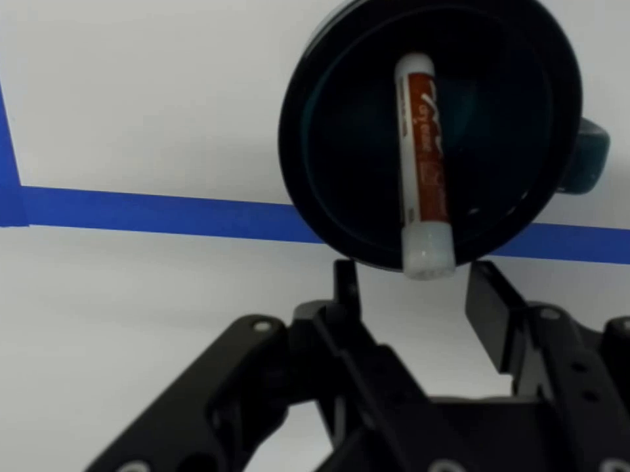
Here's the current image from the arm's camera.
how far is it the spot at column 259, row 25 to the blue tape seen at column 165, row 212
11.4cm
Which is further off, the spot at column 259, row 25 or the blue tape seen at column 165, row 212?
the blue tape seen at column 165, row 212
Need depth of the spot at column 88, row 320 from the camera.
30.7cm
